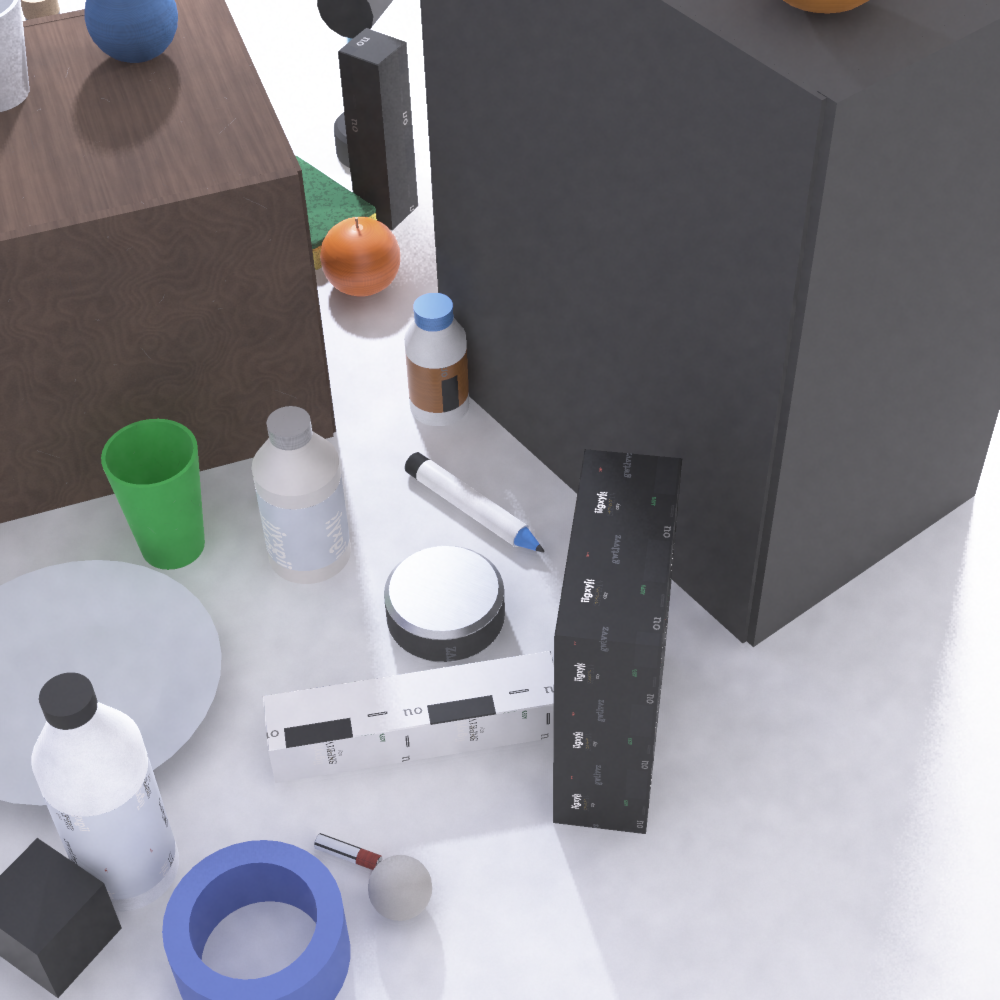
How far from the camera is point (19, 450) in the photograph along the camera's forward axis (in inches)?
47.89

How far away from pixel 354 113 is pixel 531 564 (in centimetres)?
44.9

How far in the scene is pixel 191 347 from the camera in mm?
1203

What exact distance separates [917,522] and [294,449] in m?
0.460

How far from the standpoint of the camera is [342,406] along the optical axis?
1.339m

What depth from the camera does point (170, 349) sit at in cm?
119.7

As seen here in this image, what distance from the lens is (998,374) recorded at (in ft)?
3.787

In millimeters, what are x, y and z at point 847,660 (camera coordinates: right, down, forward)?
(243, 112, 1158)

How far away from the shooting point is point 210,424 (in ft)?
4.141

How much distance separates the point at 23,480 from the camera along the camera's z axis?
123.8 cm

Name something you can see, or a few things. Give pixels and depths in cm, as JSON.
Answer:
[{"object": "cup", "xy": [164, 504], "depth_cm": 116.4}, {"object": "bottle", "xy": [301, 500], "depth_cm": 114.8}]

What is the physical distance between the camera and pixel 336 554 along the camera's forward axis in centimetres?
120.6

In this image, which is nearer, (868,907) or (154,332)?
(868,907)

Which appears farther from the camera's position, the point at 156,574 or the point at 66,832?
the point at 156,574

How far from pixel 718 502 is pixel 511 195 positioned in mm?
253

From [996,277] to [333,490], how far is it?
46.8 centimetres

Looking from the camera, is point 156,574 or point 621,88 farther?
point 156,574

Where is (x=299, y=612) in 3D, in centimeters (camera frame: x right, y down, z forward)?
(-14.5, 8.1, 119.7)
